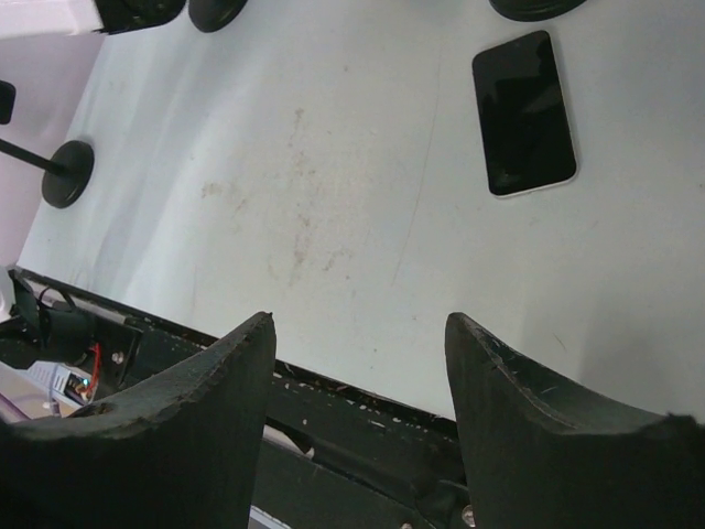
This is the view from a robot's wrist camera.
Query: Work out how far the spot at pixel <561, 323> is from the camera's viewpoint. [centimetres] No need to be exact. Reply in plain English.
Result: The depth of the spot at pixel <561, 323> is 35 centimetres.
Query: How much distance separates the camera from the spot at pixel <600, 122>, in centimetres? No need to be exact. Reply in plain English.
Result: Measured from the camera, the spot at pixel <600, 122> is 37 centimetres away.
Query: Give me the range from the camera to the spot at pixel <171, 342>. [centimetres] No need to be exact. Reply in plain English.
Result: In this image, the depth of the spot at pixel <171, 342> is roughly 55 centimetres.
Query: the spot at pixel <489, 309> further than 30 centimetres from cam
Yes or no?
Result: yes
